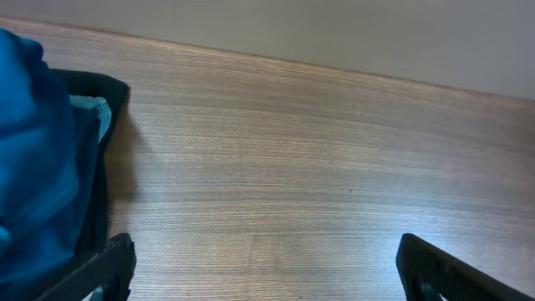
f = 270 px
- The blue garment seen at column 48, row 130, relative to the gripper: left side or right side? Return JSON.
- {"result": "left"}
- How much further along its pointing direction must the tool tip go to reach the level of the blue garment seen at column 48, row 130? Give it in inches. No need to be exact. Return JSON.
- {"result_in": 6}
